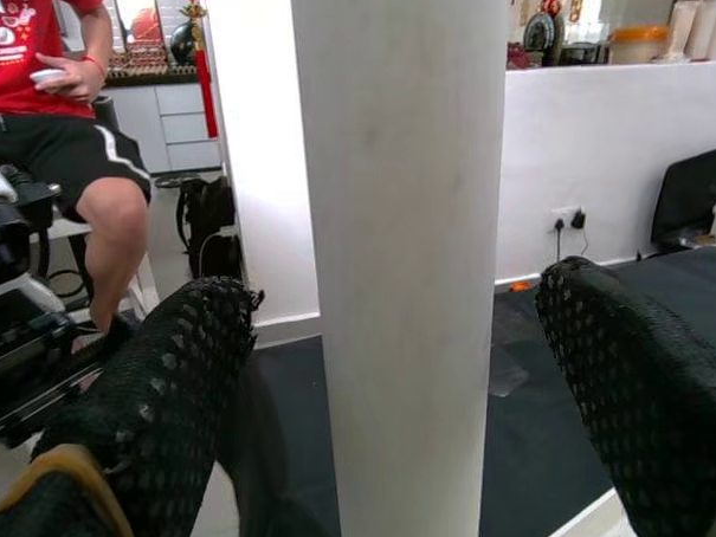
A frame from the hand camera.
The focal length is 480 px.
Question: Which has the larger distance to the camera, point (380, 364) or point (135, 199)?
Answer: point (135, 199)

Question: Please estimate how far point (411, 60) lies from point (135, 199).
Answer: Roughly 98.2 centimeters.

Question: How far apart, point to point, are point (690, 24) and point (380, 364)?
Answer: Around 167.9 centimeters.

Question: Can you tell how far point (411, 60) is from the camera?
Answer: That's 6.8 centimeters.

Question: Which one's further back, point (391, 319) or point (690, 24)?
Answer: I'd go with point (690, 24).

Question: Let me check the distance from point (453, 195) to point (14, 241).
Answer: Roughly 25.9 centimeters in a straight line.

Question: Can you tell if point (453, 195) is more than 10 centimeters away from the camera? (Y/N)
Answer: N

